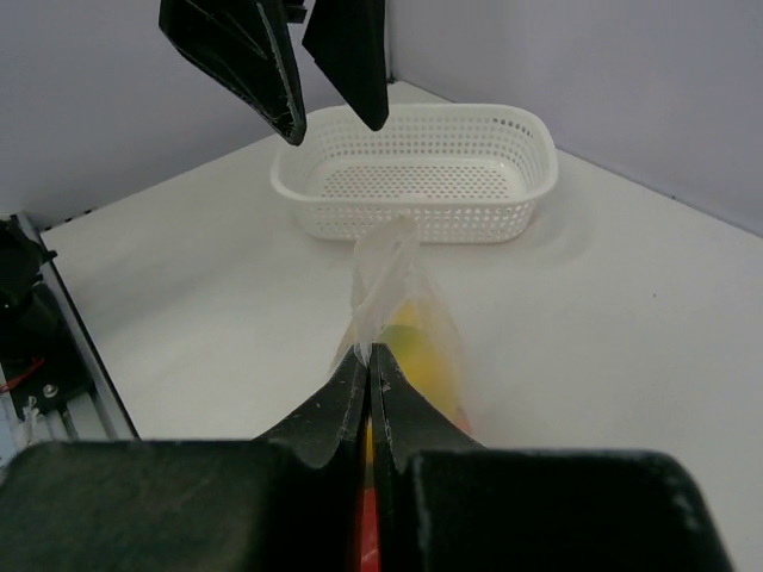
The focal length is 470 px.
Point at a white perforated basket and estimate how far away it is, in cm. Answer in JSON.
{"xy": [419, 174], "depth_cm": 70.8}
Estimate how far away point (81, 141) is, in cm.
70.8
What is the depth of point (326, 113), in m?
0.69
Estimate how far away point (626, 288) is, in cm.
53.2
